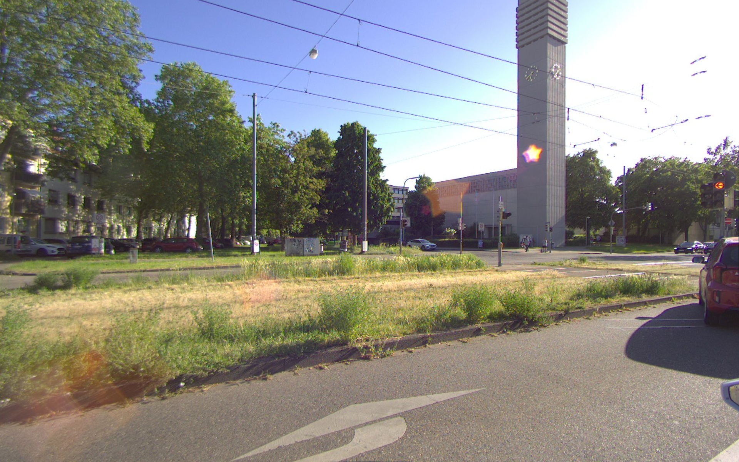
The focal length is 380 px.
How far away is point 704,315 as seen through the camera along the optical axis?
20.9 feet

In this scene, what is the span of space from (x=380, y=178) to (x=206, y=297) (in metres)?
43.3

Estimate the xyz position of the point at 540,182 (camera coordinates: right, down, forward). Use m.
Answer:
(25.11, -7.40, 56.58)

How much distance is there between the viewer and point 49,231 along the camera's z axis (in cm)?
4248

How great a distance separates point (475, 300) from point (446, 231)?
59743 mm

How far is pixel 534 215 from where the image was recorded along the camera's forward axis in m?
57.4

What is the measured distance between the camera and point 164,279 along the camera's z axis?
10.4 metres

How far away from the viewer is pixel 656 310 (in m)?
7.37

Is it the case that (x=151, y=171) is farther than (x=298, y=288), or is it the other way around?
(x=151, y=171)

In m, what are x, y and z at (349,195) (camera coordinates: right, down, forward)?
(-2.90, -4.67, 47.36)

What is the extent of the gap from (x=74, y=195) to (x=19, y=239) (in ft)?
70.0

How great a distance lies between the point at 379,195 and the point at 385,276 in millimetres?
36828

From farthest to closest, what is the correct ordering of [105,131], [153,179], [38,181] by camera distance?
[38,181] > [153,179] > [105,131]

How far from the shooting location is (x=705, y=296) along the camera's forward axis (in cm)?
593

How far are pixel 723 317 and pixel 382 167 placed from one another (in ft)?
145

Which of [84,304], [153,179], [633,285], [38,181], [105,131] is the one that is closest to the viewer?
[84,304]

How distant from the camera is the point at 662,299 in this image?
28.0 feet

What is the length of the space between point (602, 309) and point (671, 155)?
88383 millimetres

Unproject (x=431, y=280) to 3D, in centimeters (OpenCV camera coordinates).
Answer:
(173, 130, 1111)

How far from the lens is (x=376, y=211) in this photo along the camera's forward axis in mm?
47953

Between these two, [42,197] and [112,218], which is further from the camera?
[112,218]

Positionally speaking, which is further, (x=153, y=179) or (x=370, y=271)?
(x=153, y=179)

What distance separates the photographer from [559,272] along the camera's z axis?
13.7 metres
